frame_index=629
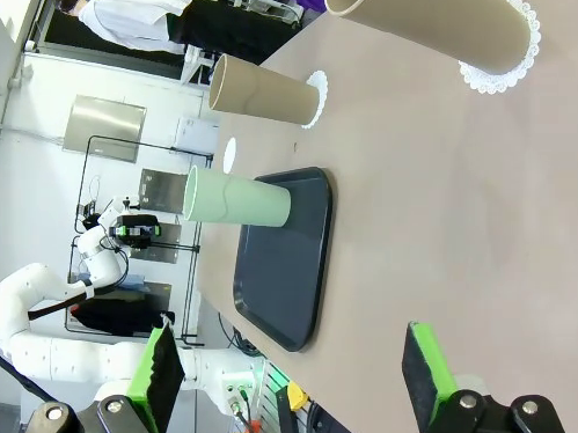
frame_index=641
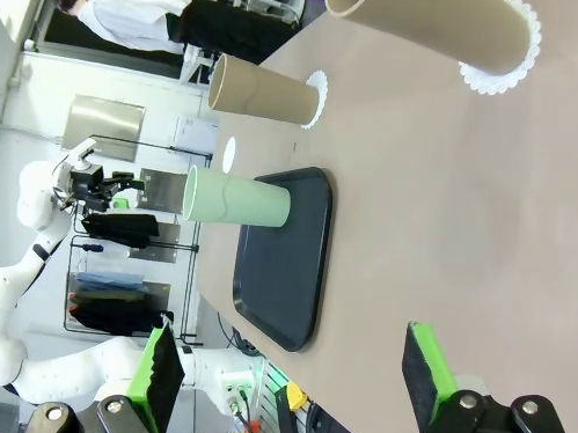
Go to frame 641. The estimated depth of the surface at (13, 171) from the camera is 373.6 cm.
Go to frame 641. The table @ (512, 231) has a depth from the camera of 29.3 cm.
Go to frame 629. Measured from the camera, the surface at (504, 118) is 31.0 cm away.
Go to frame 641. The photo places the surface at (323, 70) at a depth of 63.1 cm.
